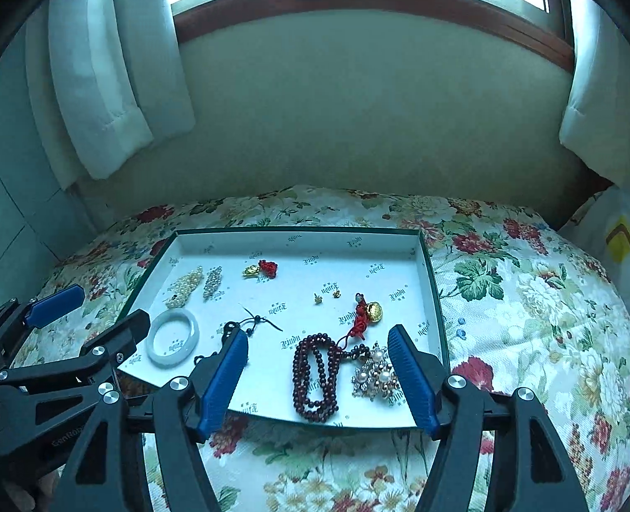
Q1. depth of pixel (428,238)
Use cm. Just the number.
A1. 34.7

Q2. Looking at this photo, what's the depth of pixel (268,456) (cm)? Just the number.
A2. 15.2

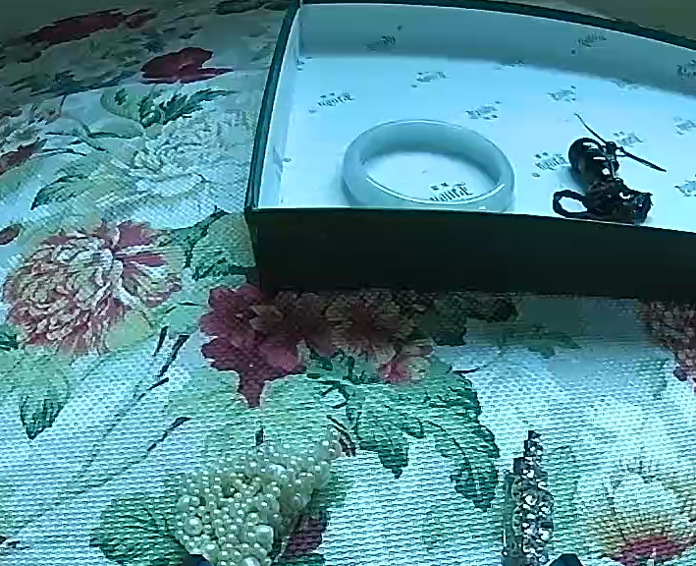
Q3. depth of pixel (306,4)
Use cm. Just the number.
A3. 33.0

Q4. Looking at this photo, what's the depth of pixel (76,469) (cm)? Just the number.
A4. 15.9

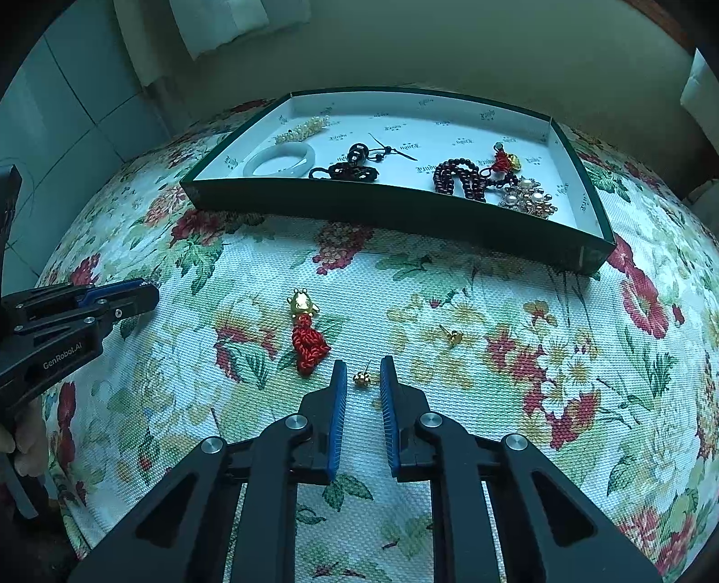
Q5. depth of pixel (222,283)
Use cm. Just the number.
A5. 16.9

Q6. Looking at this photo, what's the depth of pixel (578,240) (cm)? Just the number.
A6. 12.2

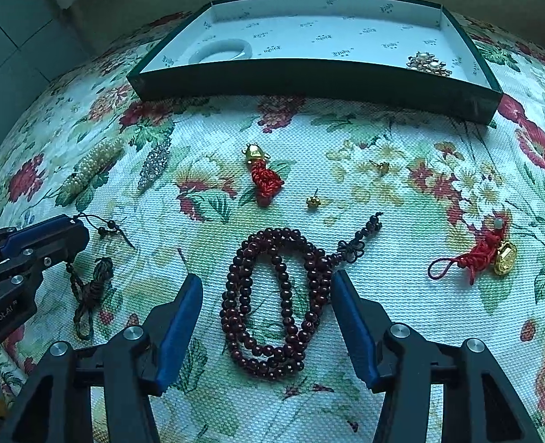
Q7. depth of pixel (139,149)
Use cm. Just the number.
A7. 20.5

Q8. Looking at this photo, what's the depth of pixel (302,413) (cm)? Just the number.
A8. 10.3

